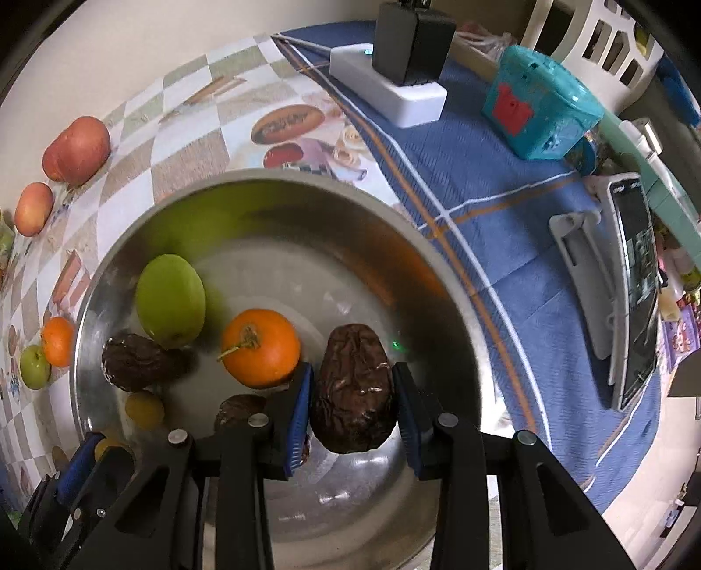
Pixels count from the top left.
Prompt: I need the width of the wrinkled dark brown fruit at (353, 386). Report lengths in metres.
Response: 0.031 metres.

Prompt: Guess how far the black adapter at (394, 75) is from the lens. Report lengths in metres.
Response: 0.140 metres.

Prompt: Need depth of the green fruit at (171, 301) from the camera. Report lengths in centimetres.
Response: 10.5 centimetres.

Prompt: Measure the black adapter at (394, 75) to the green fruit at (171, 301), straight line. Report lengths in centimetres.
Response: 20.2 centimetres.

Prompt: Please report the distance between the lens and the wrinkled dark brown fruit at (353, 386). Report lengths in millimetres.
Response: 96 millimetres.

